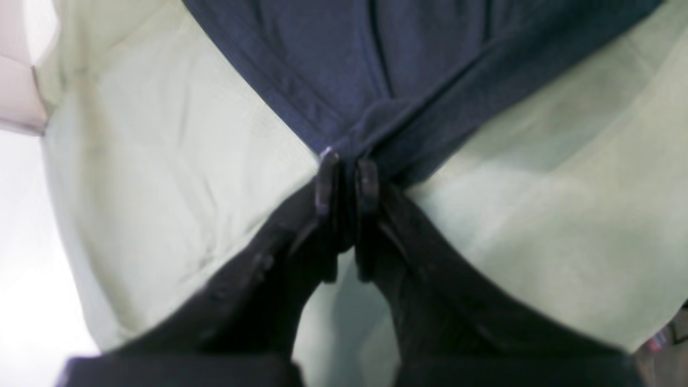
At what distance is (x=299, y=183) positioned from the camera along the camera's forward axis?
0.799 feet

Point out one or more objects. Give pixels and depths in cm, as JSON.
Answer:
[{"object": "T-shirt", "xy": [375, 64], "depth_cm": 21.9}]

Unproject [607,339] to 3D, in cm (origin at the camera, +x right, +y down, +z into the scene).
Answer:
(16.4, 9.1, 18.2)

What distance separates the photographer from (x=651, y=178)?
0.609 feet

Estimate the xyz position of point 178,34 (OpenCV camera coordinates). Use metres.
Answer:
(-0.175, -0.166, 0.296)

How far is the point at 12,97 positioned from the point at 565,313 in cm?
59.2

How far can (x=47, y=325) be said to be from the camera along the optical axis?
31.0 cm

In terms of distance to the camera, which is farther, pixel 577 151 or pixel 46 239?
pixel 46 239

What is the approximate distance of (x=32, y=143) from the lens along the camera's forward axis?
0.340 m

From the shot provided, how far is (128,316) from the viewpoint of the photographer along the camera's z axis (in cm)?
28.1

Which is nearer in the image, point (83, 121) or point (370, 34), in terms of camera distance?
point (370, 34)

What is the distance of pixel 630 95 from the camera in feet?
0.630

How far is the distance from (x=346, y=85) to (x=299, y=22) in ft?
0.272

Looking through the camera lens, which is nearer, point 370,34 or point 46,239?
point 370,34

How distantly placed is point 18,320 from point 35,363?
0.180 feet

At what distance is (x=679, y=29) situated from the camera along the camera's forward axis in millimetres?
188

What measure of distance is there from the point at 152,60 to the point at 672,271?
0.466 metres

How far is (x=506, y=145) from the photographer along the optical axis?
0.682 feet
